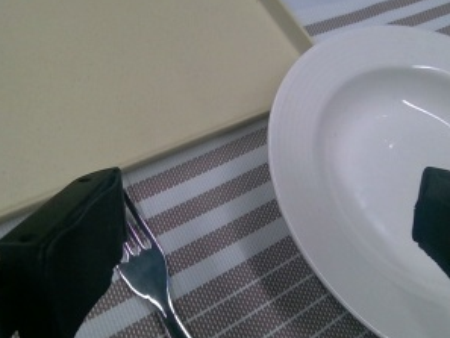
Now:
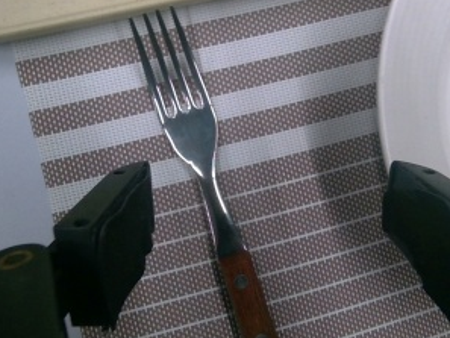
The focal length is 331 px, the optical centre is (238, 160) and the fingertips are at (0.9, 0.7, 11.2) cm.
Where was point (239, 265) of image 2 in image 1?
out of view
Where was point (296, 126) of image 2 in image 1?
[230, 243]
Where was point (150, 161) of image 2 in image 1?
[111, 306]
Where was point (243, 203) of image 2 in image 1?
[201, 323]
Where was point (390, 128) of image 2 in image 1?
[296, 228]
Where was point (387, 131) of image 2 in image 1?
[293, 227]
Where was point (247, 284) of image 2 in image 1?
out of view
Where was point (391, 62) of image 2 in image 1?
[281, 177]
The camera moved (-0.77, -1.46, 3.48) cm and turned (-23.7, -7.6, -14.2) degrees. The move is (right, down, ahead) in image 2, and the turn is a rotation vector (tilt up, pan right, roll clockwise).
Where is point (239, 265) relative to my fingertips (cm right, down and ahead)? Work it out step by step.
Same point in image 1: out of view, so can't triangulate
Estimated depth ~ 14.0 cm
Right of the camera = (x - centre x) * depth / focal length = (239 - 238) * 14.0 / 331 = 0.0 cm
Down from the camera = (y - centre y) * depth / focal length = (265 - 160) * 14.0 / 331 = 4.4 cm
Offset = (right, down, depth) - fingertips = (0.0, 4.4, 14.0) - (0.9, 0.7, 11.2) = (-0.9, 3.7, 2.8) cm
Between the fingers? no
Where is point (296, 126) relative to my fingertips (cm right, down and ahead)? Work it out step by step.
Same point in image 1: (230, 243)
Lens distortion: small
With the camera's turn undone = (230, 243) rotated by (23.7, 7.6, 14.2) degrees = (271, 106)
Disparity in x = 271 - 296 = -25 px
Pixels from centre = 271 - 238 = 33 px
Depth = (focal length * move right - pixels from centre * move ahead) / disparity = (331 * (-0.77) - 33 * 3.48) / (-25) = (-254.87 - 114.84) / (-25) = -369.71 / (-25) = 14.8 cm
Right of the camera = (x - centre x) * depth / focal length = (296 - 238) * 14.8 / 331 = 2.6 cm
Down from the camera = (y - centre y) * depth / focal length = (126 - 160) * 14.8 / 331 = -1.5 cm
Offset = (right, down, depth) - fingertips = (2.6, -1.5, 14.8) - (0.9, 0.7, 11.2) = (1.7, -2.2, 3.6) cm
Between the fingers? no
